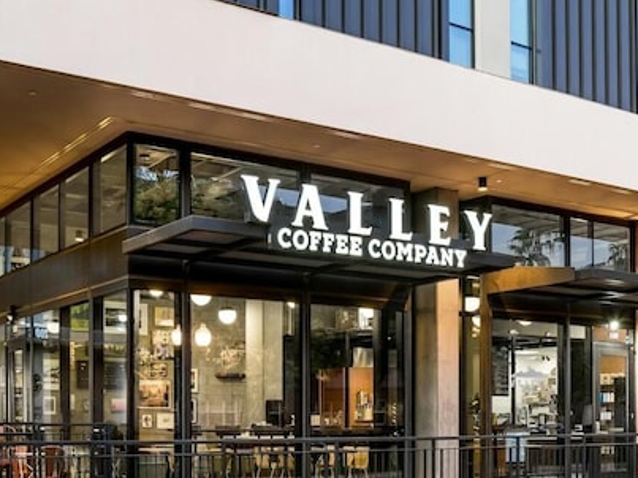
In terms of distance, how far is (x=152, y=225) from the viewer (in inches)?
580

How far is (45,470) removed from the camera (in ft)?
38.4

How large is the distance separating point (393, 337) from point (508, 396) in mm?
2639

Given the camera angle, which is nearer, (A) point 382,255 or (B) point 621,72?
(A) point 382,255

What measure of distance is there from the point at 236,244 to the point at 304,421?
138 inches

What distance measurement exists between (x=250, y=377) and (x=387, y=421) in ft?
8.93

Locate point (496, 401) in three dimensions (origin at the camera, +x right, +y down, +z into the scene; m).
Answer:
(2.96, 2.71, 18.51)

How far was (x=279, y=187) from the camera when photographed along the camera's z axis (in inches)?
624

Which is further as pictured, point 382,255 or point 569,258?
point 569,258

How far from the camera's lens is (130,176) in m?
14.6

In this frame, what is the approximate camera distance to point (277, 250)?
44.3ft

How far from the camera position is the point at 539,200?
18810 millimetres

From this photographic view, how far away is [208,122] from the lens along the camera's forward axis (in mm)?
13953

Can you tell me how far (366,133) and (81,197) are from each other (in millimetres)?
4575

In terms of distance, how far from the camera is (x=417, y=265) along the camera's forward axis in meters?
14.7

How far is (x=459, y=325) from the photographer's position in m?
18.1

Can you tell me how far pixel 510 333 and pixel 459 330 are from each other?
1.15 metres

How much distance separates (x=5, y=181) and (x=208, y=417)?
5.50m

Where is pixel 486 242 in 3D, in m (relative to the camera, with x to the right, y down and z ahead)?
(2.56, 0.06, 16.92)

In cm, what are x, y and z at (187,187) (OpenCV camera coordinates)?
(-174, -68, 1484)
